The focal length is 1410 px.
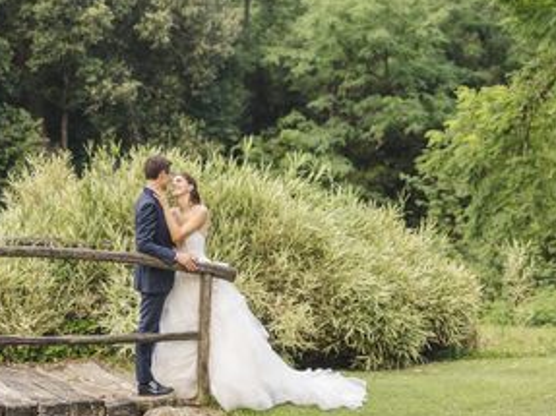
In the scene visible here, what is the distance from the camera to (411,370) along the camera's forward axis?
13.6m

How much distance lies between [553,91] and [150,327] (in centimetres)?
1137

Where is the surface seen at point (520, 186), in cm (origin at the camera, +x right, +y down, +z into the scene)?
(361, -32, 2098)

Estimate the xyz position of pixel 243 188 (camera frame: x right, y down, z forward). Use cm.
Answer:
(-35, -20, 1442)

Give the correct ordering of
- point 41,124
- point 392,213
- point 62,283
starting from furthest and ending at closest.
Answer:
point 41,124 > point 392,213 > point 62,283

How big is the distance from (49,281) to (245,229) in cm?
201

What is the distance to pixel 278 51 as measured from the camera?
113 ft

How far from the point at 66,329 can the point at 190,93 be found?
20980mm

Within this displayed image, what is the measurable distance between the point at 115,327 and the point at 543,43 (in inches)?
388

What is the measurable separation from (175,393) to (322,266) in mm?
3799

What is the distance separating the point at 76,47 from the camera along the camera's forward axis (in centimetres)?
3120

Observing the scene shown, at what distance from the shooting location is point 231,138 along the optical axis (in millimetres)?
34936

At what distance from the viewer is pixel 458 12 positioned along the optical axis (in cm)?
3568

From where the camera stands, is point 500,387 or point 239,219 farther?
point 239,219

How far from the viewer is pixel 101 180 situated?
48.9ft

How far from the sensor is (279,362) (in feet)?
35.6

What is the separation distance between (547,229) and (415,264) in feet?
21.0

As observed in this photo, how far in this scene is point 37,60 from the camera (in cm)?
3113

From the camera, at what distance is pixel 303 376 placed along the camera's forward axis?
11.0 metres

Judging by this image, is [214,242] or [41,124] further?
[41,124]

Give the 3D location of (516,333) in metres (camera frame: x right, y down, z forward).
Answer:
(2.98, 1.57, 17.67)

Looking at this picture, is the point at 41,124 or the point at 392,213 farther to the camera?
the point at 41,124

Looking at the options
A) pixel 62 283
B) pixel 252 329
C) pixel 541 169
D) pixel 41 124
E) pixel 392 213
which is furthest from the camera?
pixel 41 124
